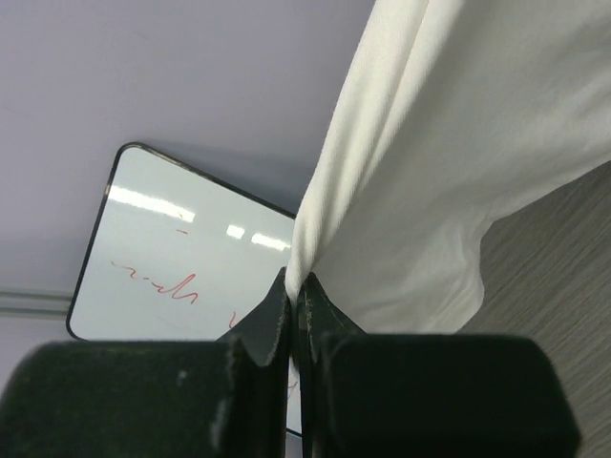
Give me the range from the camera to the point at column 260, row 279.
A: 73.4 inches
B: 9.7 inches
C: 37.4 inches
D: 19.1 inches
D
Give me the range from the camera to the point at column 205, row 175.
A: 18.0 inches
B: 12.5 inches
A
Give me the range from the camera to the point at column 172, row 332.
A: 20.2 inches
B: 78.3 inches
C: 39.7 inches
A
